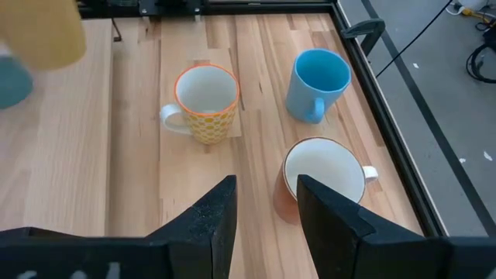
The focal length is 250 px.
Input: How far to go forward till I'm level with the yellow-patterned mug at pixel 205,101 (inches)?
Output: 11in.
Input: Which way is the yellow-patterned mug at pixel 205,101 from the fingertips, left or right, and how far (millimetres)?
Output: Left by 77mm.
